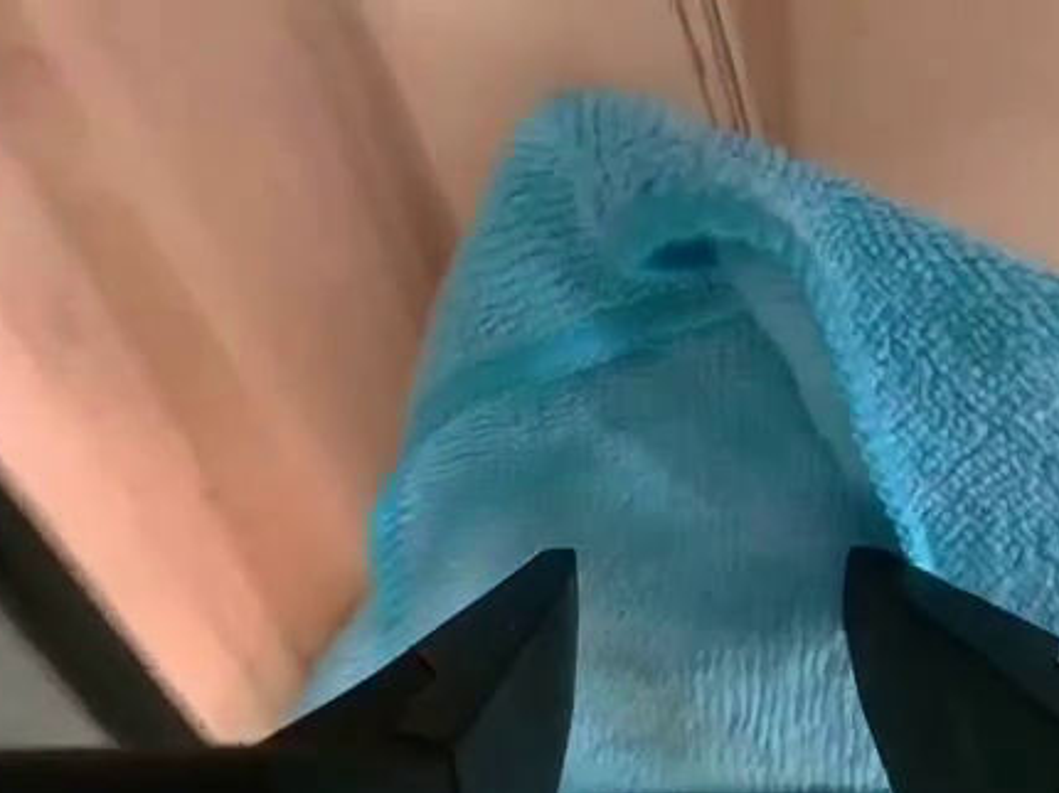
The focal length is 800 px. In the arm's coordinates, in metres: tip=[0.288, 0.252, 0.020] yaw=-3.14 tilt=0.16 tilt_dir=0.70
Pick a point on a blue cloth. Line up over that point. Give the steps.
Blue cloth: at (880, 469)
Spot straight below the gripper: (727, 549)
Error right in the image ≈ 0.020 m
Error up in the image ≈ 0.014 m
Image right, in the arm's axes = (cos(yaw), sin(yaw)) = (cos(-3.14), sin(-3.14)) = (-1.000, -0.002)
Image up, in the arm's axes = (-sin(yaw), cos(yaw)) = (0.002, -1.000)
Move = error right · image right + error up · image up = 0.020 · (-1.000, -0.002) + 0.014 · (0.002, -1.000) = (-0.020, -0.014) m
New position = tip + move = (0.288, 0.252) + (-0.020, -0.014) = (0.268, 0.238) m
Length of the move = √((-0.020)² + (-0.014)²) = 0.024 m
Lined up to begin with (within 0.02 m)? 0.024 ≥ 0.02, so no
